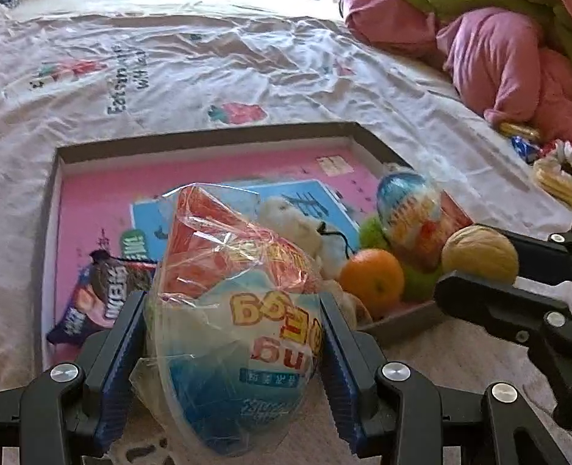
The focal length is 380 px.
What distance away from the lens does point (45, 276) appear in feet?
0.628

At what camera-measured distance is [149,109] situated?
0.403 meters

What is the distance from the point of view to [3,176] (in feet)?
0.850

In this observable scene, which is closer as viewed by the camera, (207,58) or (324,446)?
(324,446)

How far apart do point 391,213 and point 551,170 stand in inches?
15.72

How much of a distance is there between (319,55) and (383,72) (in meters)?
0.126

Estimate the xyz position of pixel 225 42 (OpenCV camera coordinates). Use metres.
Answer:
(-0.103, -0.343, 0.613)

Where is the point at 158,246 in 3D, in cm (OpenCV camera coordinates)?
(-8.7, 1.1, 25.0)

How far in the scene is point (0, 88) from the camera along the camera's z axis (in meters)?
0.371

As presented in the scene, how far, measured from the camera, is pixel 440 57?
0.794 metres

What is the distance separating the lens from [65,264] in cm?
22.0

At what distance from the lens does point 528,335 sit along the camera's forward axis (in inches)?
4.26

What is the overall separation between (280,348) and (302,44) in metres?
0.747

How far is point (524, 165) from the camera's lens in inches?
19.82

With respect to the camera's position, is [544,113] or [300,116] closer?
[300,116]

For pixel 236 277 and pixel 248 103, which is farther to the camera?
pixel 248 103

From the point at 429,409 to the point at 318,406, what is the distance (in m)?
0.127

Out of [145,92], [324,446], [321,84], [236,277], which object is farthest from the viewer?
[321,84]

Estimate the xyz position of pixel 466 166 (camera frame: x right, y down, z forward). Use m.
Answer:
(0.235, -0.079, 0.443)

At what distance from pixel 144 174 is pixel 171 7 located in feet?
2.966

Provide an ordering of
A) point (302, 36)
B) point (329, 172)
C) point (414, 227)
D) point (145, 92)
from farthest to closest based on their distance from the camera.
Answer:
1. point (302, 36)
2. point (145, 92)
3. point (329, 172)
4. point (414, 227)

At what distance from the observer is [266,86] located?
507 millimetres

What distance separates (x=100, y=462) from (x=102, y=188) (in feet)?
0.717
